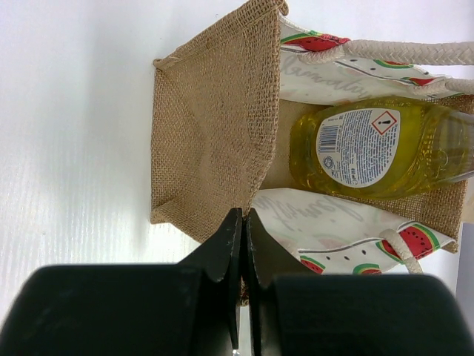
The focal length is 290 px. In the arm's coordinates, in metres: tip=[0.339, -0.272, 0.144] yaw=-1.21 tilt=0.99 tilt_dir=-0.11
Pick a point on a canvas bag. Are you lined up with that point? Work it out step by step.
Canvas bag: pixel (219, 135)
Going straight down, the gripper lands at: (171, 198)
Error right in the picture ~ 0.004 m
Error up in the picture ~ 0.044 m
Picture right, in the arm's axes = (cos(yaw), sin(yaw)) = (cos(-1.21), sin(-1.21)) = (0.353, -0.936)
Picture up, in the arm's axes = (-sin(yaw), cos(yaw)) = (0.936, 0.353)
Move = error right * picture right + error up * picture up = 0.004 * (0.353, -0.936) + 0.044 * (0.936, 0.353) = (0.043, 0.012) m
New position = tip + move = (0.339, -0.272) + (0.043, 0.012) = (0.382, -0.260) m
Distance to move = sqrt(0.043**2 + 0.012**2) = 0.045 m
Lined up (within 0.02 m)? 0.045 >= 0.02, so no
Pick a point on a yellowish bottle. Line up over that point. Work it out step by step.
Yellowish bottle: pixel (390, 147)
Going straight down, the gripper lands at: (171, 198)
Error right in the picture ~ 0.151 m
Error up in the picture ~ 0.039 m
Picture right, in the arm's axes = (cos(yaw), sin(yaw)) = (cos(-1.21), sin(-1.21)) = (0.353, -0.936)
Picture up, in the arm's axes = (-sin(yaw), cos(yaw)) = (0.936, 0.353)
Move = error right * picture right + error up * picture up = 0.151 * (0.353, -0.936) + 0.039 * (0.936, 0.353) = (0.090, -0.128) m
New position = tip + move = (0.339, -0.272) + (0.090, -0.128) = (0.429, -0.400) m
Distance to move = sqrt(0.090**2 + (-0.128)**2) = 0.156 m
Lined up to begin with (within 0.02 m)? 0.156 >= 0.02, so no
